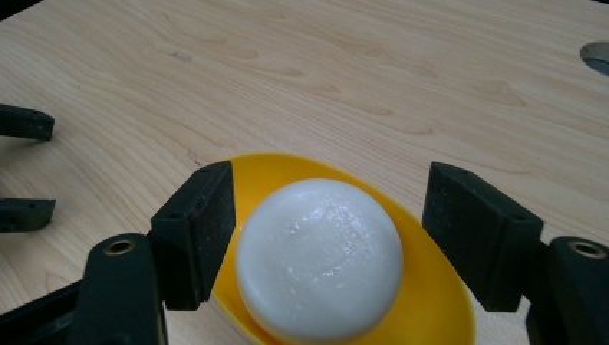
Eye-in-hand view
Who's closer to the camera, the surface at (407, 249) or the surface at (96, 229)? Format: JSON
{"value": "surface at (407, 249)"}
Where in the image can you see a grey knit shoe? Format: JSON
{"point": null}
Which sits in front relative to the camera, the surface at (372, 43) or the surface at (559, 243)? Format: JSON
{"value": "surface at (559, 243)"}
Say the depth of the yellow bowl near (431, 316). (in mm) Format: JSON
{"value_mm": 117}
